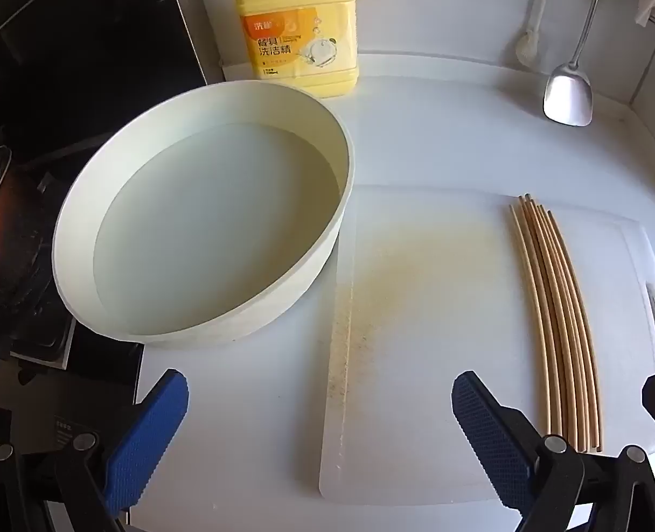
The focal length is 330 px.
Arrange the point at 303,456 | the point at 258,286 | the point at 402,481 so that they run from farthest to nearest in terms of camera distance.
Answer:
the point at 258,286
the point at 303,456
the point at 402,481

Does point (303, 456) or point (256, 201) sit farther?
point (256, 201)

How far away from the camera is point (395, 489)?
0.613 feet

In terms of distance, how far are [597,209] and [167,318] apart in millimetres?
475

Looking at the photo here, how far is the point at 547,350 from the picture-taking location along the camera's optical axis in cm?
22.0

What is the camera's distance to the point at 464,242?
0.903 ft

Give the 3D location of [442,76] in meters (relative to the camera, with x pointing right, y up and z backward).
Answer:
(0.176, 0.290, -0.423)

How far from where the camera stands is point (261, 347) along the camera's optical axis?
253mm

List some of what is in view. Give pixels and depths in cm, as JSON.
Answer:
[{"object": "round white basin", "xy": [208, 223], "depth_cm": 28.8}]

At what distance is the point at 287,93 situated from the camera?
0.30 metres

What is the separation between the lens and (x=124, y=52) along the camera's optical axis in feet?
1.01

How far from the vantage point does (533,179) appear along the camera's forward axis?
32.1 cm

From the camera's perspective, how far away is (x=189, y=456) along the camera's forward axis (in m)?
0.21

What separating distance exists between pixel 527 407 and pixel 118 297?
1.176ft

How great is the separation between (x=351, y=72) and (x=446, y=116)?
5.31 inches

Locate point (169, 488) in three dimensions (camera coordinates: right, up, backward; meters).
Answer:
(-0.127, -0.178, -0.199)

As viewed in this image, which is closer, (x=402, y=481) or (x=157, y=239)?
(x=402, y=481)

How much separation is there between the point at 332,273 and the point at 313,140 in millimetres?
145
